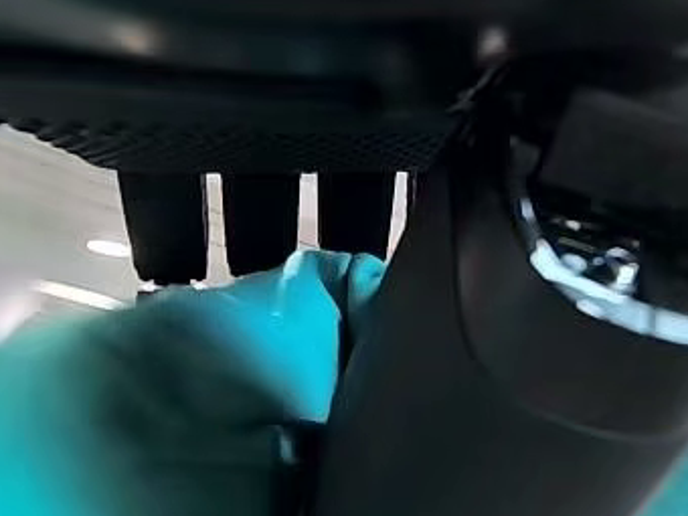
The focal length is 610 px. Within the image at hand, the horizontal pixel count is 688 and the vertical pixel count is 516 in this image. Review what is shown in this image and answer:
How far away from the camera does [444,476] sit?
0.246 ft

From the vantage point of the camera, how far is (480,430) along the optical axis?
70 millimetres

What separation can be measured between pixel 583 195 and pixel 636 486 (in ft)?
0.11

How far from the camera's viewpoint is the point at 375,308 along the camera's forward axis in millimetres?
81

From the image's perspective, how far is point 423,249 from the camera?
7.2 centimetres

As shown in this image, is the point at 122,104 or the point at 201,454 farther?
the point at 201,454

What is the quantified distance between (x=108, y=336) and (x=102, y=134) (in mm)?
52

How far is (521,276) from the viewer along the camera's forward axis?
0.06 metres

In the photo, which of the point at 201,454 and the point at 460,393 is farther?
the point at 201,454

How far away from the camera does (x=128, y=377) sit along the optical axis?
0.11 metres

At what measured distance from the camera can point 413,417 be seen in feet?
0.24

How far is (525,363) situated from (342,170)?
0.128 ft

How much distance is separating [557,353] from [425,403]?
17 millimetres

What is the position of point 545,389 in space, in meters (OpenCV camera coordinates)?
(0.021, 0.014, 0.065)

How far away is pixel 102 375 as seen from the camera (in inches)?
4.32

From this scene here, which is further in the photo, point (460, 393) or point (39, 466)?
point (39, 466)

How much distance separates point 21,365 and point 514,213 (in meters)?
0.09

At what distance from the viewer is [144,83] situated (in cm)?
6.1

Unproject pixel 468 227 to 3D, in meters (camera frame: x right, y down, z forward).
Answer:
(0.013, -0.003, 0.066)

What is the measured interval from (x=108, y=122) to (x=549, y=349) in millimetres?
55

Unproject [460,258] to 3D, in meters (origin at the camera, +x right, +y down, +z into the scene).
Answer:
(0.013, 0.000, 0.067)
